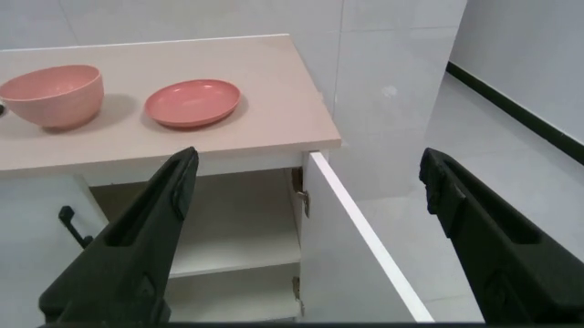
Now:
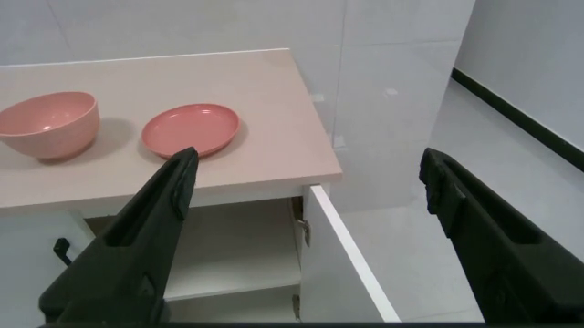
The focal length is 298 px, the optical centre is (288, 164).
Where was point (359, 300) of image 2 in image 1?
[358, 255]
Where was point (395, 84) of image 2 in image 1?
[394, 72]
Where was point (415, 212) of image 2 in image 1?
[414, 201]
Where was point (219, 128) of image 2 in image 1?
[220, 102]
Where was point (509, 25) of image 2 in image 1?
[507, 20]
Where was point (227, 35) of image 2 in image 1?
[228, 21]
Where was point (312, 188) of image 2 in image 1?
[312, 154]
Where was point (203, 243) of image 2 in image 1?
[204, 224]
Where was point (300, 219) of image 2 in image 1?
[300, 190]
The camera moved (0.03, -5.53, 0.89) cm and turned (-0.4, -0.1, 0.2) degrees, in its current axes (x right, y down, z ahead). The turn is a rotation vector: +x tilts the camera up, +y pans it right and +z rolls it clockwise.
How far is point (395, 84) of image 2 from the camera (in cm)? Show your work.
Match in image 1: (394, 72)
Lens distortion: small
Without the rotation = (394, 72) rotated by (0.4, 0.1, -0.2) degrees = (394, 69)
Shift in y = 69 - 84 = -15 px
Pixels from centre = 69 - 164 = -95 px
Depth = (focal length · move down - pixels from centre · move ahead) / shift = (298 · (-5.53) - (-95) · 0.89) / (-15) = (-1647.94 - (-84.55)) / (-15) = -1563.39 / (-15) = 104.2 cm
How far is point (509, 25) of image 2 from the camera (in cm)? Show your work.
Match in image 1: (507, 20)
Lens distortion: small
Without the rotation = (507, 20) rotated by (0.4, 0.1, -0.2) degrees = (508, 16)
Shift in y = 16 - 25 = -9 px, too small to triangulate
Depth ≈ 168.7 cm
